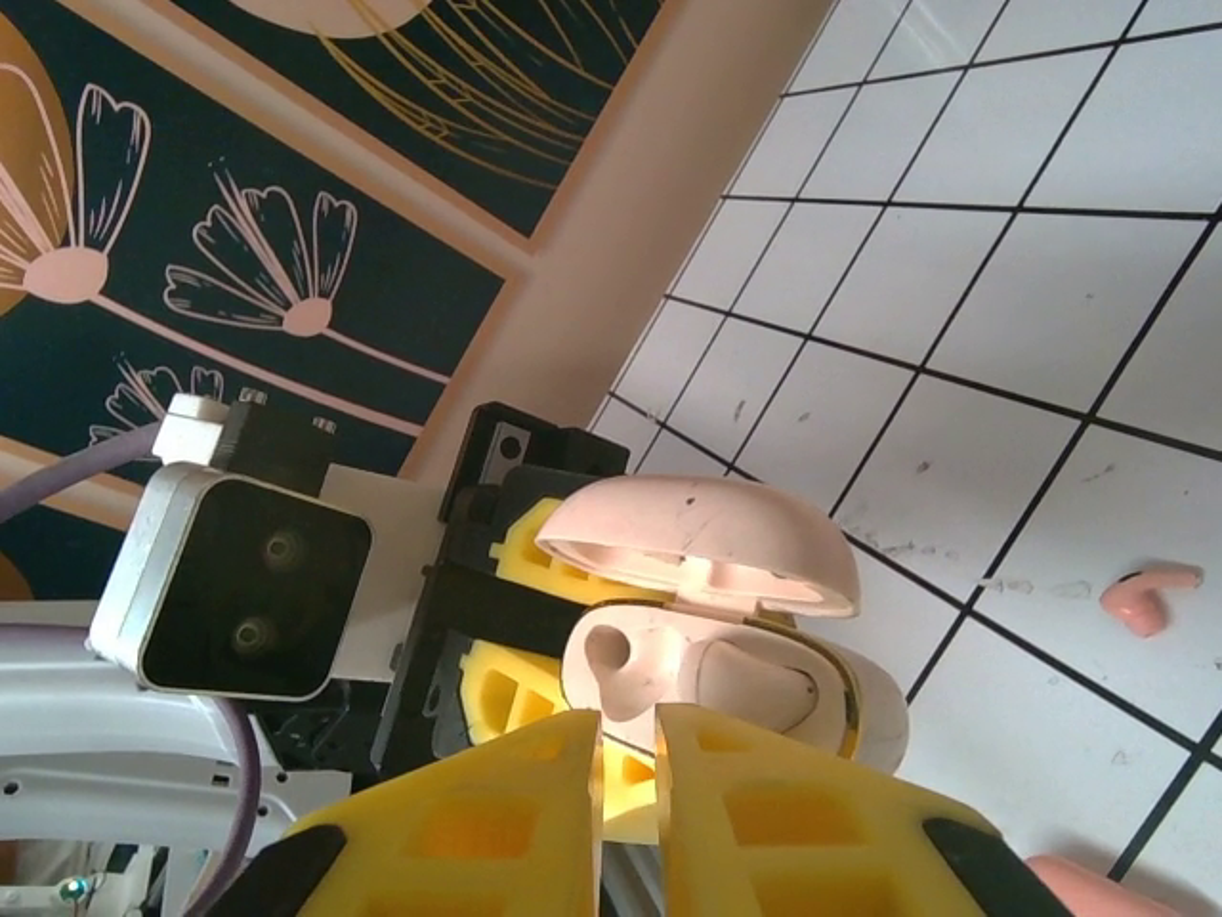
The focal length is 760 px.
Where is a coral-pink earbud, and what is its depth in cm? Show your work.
Location: (1131, 600)
Edges: (1123, 622), (1172, 563)
Apparent size = sqrt((1172 - 1123)^2 + (622 - 563)^2) = 77 px
Actual size: about 3.0 cm
Depth = focal length * actual size / apparent size = 760 * 3.0 / 77 = 29.6 cm
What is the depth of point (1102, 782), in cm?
27.3
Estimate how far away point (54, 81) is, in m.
0.525
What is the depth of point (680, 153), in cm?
71.9
